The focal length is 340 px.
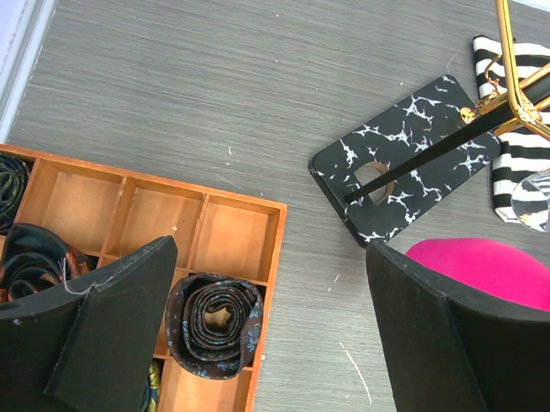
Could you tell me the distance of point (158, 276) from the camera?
128 mm

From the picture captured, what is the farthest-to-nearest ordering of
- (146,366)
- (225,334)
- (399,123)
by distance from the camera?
(399,123), (225,334), (146,366)

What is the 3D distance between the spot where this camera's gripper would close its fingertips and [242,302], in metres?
0.210

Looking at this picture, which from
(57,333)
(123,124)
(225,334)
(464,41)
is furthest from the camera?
(464,41)

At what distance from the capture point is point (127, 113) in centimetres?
40.2

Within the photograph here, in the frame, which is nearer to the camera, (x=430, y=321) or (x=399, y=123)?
(x=430, y=321)

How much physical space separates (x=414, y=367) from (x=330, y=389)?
0.329 m

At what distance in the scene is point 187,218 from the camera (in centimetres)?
38.8

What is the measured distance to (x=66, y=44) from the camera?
0.405 meters

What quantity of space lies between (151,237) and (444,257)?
11.57 inches

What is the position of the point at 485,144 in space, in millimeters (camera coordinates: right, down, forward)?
(294, -89, 467)

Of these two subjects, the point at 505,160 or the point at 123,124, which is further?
the point at 505,160

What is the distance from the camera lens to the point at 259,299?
32.4 centimetres

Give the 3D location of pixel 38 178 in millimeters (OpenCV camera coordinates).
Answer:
(-237, -29, 332)

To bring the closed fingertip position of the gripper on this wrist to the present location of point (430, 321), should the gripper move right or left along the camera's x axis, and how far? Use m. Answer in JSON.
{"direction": "right", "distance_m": 0.043}

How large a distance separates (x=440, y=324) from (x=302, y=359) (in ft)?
1.098

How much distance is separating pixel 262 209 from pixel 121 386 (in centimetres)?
29.0

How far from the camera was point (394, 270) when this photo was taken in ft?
0.375

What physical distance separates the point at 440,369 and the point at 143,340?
0.091 meters

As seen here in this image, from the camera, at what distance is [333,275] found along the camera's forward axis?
411mm

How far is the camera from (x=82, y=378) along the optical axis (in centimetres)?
7.8

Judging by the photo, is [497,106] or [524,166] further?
[524,166]

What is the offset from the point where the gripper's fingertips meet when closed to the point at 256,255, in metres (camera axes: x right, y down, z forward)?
(-0.020, 0.039, 0.245)

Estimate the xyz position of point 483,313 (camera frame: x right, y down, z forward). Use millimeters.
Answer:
(43, 22, 69)

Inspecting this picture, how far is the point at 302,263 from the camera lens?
40.7 centimetres

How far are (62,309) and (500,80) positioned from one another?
621 millimetres

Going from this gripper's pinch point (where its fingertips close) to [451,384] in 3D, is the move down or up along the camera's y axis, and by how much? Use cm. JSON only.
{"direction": "down", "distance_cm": 2.5}
